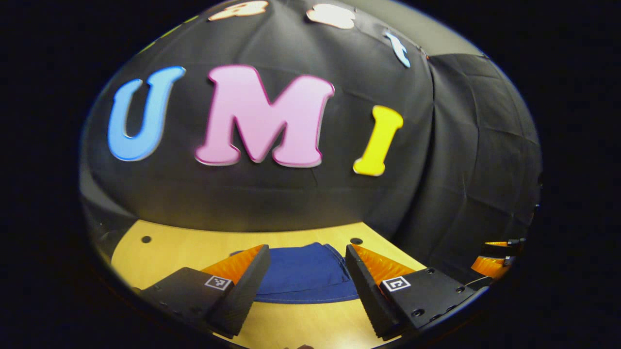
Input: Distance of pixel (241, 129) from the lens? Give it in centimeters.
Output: approx. 30.5 centimetres
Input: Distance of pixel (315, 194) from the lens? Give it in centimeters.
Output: approx. 46.4 centimetres
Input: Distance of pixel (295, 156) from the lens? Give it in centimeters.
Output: approx. 38.3 centimetres
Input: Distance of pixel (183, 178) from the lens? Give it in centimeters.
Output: approx. 30.0 centimetres
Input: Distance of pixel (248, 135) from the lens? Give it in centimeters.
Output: approx. 31.7 centimetres
